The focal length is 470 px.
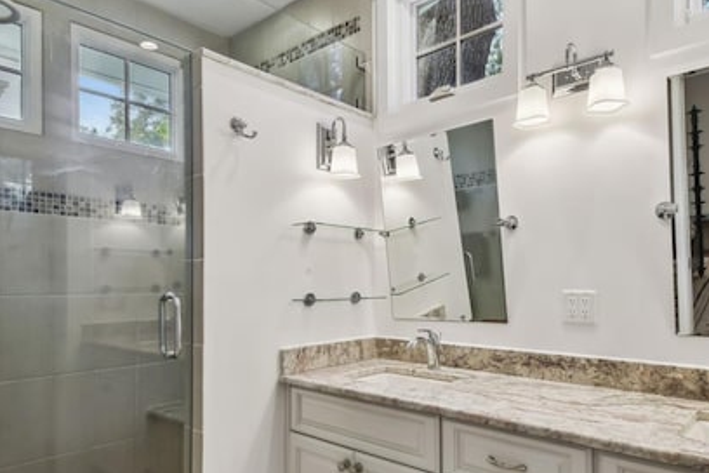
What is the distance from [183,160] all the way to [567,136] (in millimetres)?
1488

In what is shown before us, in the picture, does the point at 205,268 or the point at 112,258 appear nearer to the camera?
the point at 205,268

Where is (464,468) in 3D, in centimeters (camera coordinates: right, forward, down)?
(33, 134, 70)

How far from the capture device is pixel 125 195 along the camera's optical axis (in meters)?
2.39

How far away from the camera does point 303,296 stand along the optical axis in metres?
2.09

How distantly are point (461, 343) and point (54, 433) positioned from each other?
1.88 m

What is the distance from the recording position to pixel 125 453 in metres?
2.26

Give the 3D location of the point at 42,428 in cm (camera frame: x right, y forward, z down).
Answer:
(-138, 219, 87)

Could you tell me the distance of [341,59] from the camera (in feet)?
8.56

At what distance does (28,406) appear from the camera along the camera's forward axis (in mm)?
2168

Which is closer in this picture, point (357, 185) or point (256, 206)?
point (256, 206)

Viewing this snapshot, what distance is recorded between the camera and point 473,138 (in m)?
2.08

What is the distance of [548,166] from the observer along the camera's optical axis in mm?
1821

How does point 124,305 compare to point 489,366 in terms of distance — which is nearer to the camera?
point 489,366

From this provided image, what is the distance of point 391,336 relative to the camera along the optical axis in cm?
232

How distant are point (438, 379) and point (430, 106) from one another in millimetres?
1253

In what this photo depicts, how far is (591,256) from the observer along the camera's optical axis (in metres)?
1.67

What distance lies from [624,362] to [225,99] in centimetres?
177

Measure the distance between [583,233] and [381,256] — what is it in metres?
1.01

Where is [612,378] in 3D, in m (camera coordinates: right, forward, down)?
(0.92, 1.56, 0.50)

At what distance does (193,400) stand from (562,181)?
162 centimetres
